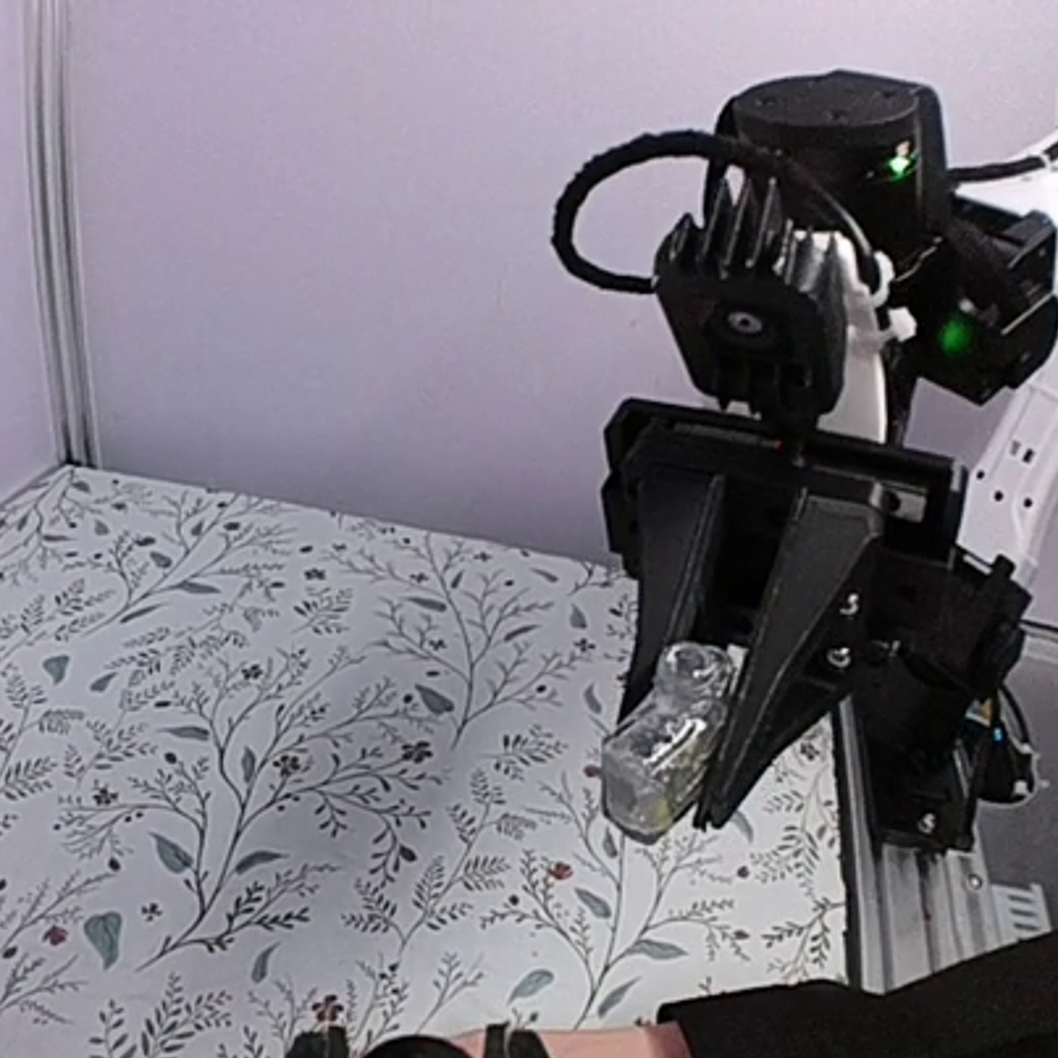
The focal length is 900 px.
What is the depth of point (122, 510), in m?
0.753
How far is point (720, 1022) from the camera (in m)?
0.310
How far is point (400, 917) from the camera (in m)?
0.419
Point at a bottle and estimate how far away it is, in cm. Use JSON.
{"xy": [657, 754], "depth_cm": 17.6}
